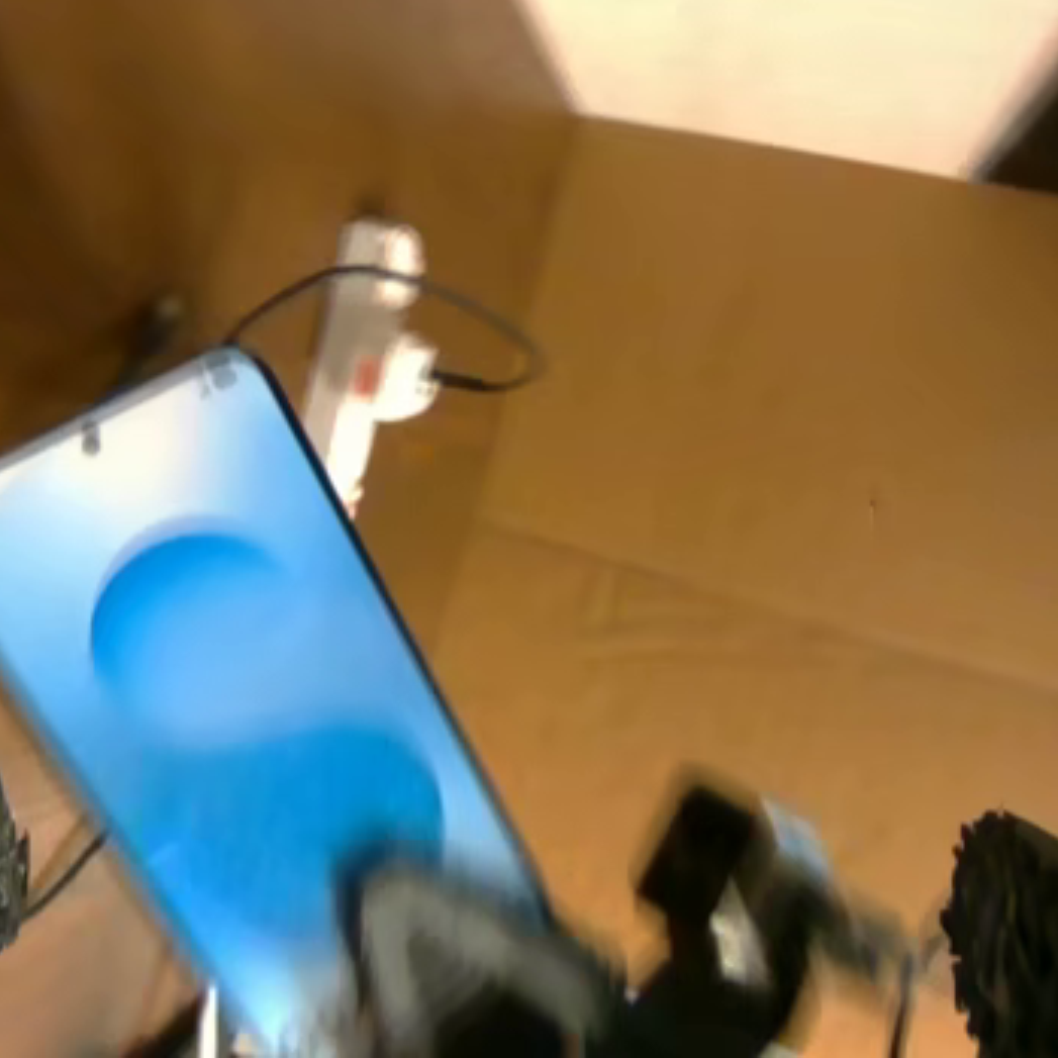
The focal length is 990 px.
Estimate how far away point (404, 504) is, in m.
0.815
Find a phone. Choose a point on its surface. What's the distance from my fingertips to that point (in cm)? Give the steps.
Where the fingertips would meet: pixel (480, 862), depth ~ 9.5 cm
Phone: pixel (140, 556), depth ~ 20.7 cm
Forward = object depth - fingertip depth = 20.7 - 9.5 = 11.2 cm
Right of the fingertips ~ -7.3 cm
Down from the fingertips ~ -2.5 cm
Distance = sqrt(forward**2 + right**2 + down**2) = sqrt(11.2**2 + (-7.3)**2 + (-2.5)**2) = 13.6 cm
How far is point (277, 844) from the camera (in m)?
0.222
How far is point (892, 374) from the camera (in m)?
0.892
